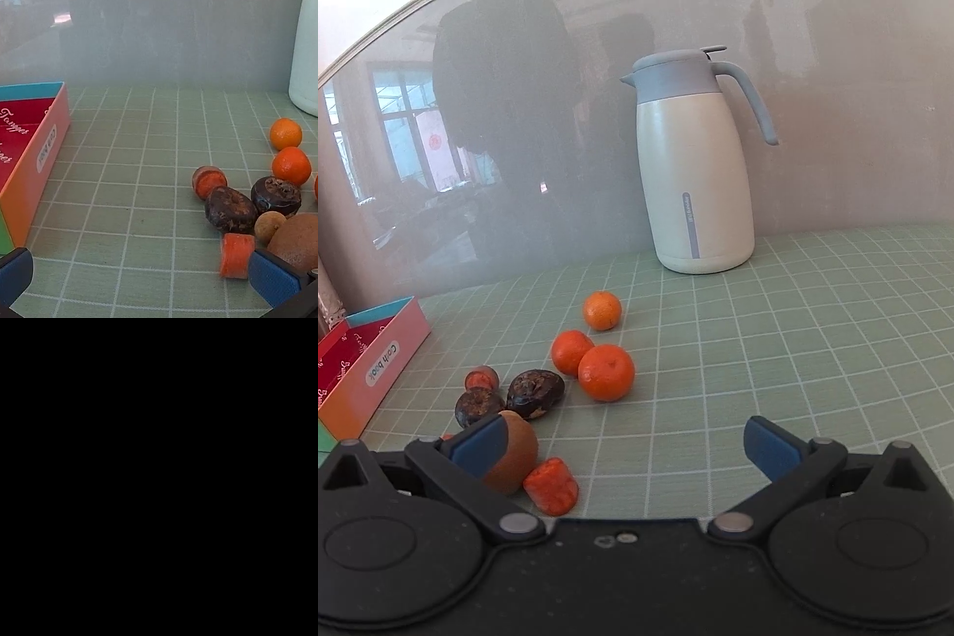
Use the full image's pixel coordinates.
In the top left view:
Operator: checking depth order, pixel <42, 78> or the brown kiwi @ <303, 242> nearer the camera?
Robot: brown kiwi @ <303, 242>
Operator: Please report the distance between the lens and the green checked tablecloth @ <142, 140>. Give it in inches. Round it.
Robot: 15
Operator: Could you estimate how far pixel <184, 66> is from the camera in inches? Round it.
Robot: 22
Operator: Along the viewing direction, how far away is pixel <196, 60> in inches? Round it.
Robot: 22
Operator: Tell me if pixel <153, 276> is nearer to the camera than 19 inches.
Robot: yes
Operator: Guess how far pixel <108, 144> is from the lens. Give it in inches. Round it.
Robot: 15
